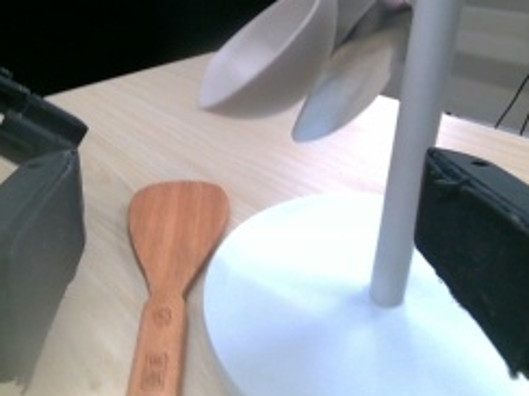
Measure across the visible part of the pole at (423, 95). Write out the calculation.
Physical size ≈ 1.6 cm
Edges: (402, 91), (442, 99)
Size in the image = √((442 − 402)² + (99 − 91)²) = 41 px
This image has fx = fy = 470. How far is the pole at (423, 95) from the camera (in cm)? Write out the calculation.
Distance = focal length × physical size ÷ size in the image = 470 × 1.6 ÷ 41 = 18.3 cm
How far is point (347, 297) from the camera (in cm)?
26.0
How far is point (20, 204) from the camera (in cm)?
7.4
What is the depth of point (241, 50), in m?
0.241
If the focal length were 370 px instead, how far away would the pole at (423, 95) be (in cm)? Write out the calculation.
Distance = focal length × physical size ÷ size in the image = 370 × 1.6 ÷ 41 = 14.4 cm
